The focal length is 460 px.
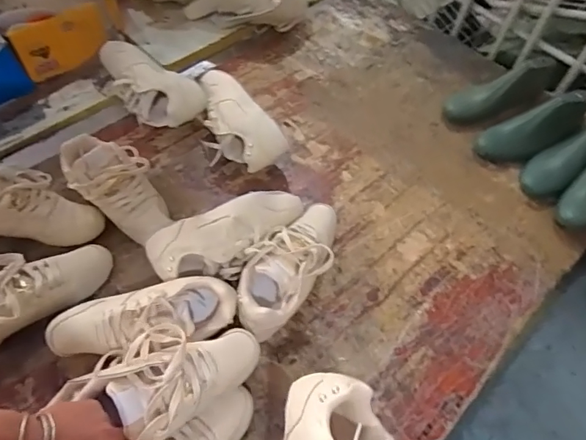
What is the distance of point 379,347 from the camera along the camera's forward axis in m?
0.719

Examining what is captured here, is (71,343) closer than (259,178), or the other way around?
(71,343)

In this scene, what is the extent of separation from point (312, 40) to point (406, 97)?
28.4cm

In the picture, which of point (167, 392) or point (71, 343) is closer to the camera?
point (167, 392)

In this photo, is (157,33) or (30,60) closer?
(30,60)

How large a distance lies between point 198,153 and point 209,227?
0.262m

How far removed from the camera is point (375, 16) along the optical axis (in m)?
1.207

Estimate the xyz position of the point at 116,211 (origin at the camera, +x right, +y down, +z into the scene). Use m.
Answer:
(-0.288, -0.013, 0.753)

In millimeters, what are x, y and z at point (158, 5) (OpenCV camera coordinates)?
(-319, -508, 1092)

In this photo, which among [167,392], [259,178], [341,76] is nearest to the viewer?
[167,392]

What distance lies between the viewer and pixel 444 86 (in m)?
1.046

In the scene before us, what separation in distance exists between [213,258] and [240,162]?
26.8 cm

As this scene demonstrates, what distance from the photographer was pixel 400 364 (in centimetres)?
70.5

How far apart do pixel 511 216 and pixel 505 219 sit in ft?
0.050

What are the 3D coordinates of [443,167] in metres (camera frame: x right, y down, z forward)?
(0.303, -0.105, 0.929)

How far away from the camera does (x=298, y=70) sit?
3.485 feet

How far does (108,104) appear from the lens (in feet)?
3.143

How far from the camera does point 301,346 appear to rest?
71.2cm

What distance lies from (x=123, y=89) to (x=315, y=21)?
53.9 cm

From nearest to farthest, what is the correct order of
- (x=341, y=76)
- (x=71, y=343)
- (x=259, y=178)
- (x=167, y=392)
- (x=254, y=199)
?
(x=167, y=392) → (x=71, y=343) → (x=254, y=199) → (x=259, y=178) → (x=341, y=76)

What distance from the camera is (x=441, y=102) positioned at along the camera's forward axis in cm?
102.1

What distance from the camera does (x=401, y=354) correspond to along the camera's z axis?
714 mm

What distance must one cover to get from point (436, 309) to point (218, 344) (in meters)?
0.373
